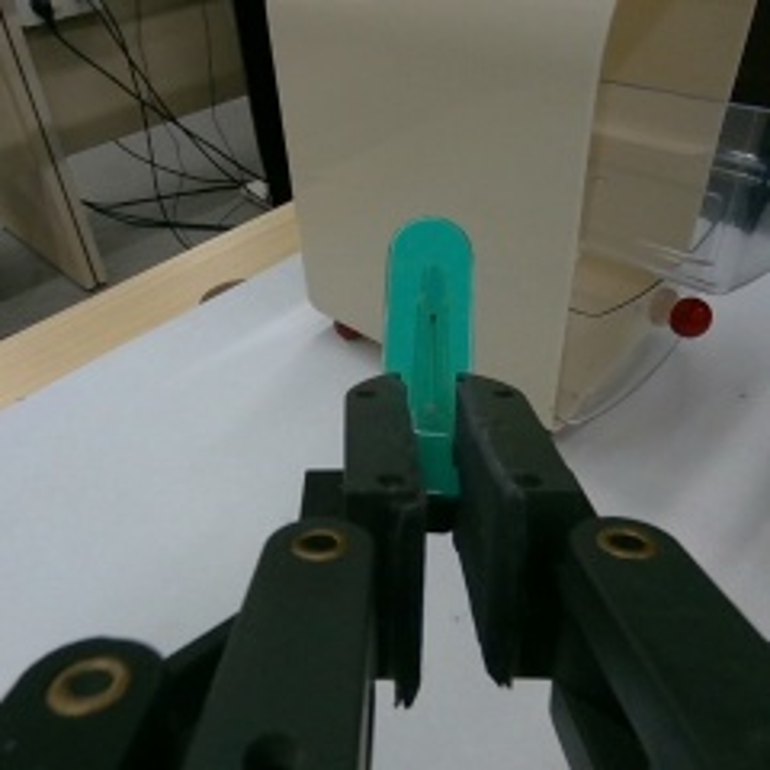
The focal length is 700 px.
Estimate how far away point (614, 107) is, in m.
0.213
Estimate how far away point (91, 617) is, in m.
0.276
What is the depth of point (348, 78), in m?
0.280
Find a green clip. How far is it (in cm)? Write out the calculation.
Pixel: (425, 348)
Endpoints: (387, 355), (471, 358)
Apparent span = √((471 − 387)² + (358 − 355)²) = 84 px
Real span ≈ 1.7 cm
Depth = focal length × real span ÷ apparent span = 700 × 1.7 ÷ 84 = 14.2 cm
